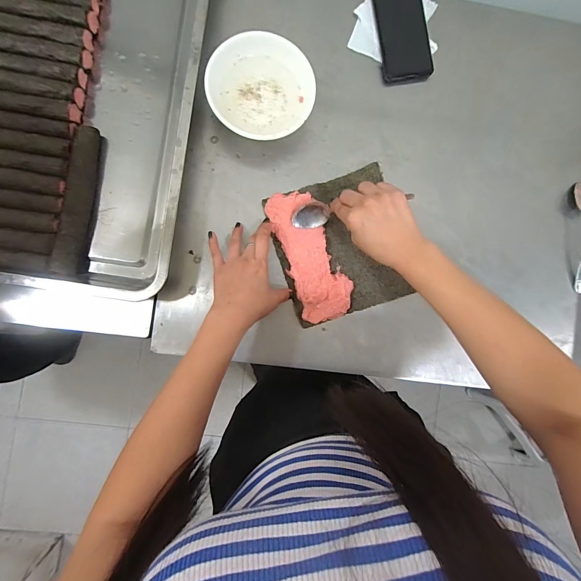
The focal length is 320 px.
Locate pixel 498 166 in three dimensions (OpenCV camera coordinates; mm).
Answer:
(326, -194, 510)

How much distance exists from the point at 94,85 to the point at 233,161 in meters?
0.226

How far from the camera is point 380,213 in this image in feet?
1.167

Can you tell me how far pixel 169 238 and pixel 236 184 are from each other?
0.431 feet

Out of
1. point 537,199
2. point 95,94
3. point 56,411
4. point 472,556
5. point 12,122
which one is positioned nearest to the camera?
point 472,556

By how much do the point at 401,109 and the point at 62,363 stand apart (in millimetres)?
1261

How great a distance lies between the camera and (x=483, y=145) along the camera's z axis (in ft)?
1.648

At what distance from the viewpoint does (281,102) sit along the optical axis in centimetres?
47.2

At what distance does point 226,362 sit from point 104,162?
1.147 ft

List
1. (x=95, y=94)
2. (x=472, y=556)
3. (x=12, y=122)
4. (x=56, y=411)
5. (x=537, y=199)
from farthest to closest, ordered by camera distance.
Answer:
(x=56, y=411) → (x=537, y=199) → (x=95, y=94) → (x=12, y=122) → (x=472, y=556)

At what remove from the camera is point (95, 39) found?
0.462 metres

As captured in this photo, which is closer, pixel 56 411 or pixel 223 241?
pixel 223 241

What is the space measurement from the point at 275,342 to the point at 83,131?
38.4 centimetres

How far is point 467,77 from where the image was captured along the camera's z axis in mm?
503

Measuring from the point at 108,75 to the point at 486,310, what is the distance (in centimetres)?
57.2

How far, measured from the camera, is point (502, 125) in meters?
0.507

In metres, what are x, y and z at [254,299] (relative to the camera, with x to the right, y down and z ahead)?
(-0.043, 0.011, 0.384)

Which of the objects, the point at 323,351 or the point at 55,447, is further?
the point at 55,447

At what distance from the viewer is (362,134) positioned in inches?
19.32

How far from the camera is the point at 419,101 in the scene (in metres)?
0.498

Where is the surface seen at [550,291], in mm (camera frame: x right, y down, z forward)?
(400, 1, 501)

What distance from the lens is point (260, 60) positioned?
45.9cm

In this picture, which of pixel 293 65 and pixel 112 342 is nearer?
pixel 293 65
